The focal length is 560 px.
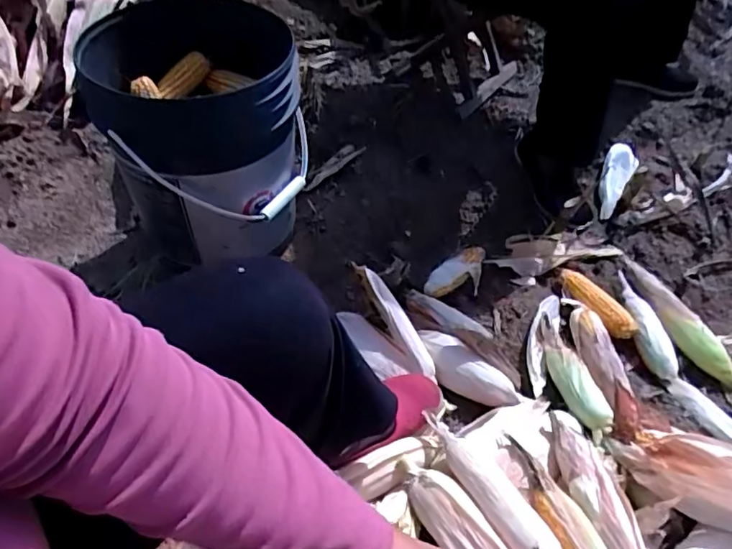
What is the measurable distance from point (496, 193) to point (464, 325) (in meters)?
0.429

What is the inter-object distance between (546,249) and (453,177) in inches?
10.62

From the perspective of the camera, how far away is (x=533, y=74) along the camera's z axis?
156.7 centimetres

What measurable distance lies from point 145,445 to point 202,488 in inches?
1.67

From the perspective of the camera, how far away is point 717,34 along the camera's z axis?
5.593 feet

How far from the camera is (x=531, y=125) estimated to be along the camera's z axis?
1.335 metres

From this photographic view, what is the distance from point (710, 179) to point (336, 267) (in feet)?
3.091

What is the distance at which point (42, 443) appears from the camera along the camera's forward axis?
272 millimetres

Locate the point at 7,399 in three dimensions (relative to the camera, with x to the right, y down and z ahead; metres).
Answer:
(-0.154, 0.054, 0.242)

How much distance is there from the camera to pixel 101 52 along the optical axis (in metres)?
0.863

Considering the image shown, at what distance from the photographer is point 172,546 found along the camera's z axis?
2.387ft

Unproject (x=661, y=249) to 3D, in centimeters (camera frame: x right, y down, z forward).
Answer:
(60.7, -5.1, 115.9)

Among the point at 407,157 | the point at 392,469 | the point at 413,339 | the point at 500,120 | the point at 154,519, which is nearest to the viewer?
the point at 154,519

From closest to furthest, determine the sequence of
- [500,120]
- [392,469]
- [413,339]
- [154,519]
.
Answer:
1. [154,519]
2. [392,469]
3. [413,339]
4. [500,120]

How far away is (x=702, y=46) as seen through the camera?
1.667 meters

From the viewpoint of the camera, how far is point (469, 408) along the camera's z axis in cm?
86.6

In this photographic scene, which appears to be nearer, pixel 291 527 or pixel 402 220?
pixel 291 527

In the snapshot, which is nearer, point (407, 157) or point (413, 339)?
point (413, 339)

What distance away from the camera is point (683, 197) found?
1270 millimetres

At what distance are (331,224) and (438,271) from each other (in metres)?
0.242

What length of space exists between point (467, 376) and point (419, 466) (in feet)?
0.552

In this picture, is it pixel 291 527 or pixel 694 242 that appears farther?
pixel 694 242

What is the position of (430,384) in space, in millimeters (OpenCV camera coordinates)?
(93, 159, 814)
